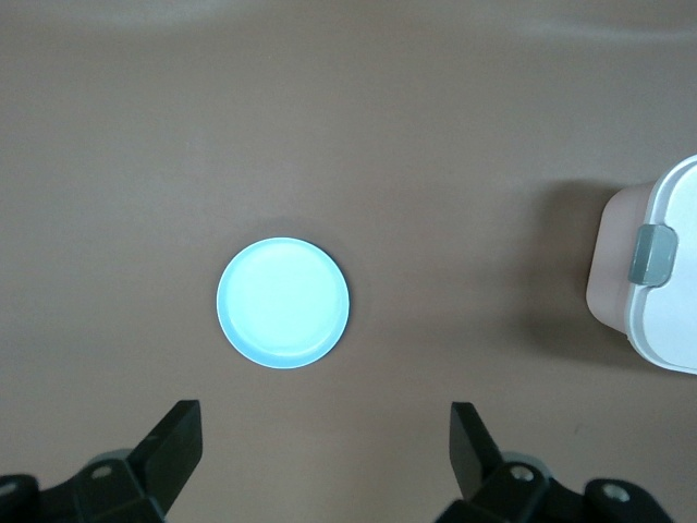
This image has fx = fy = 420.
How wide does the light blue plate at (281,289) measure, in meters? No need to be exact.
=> Just about 0.19 m.
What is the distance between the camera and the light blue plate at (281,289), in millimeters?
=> Roughly 603 mm.
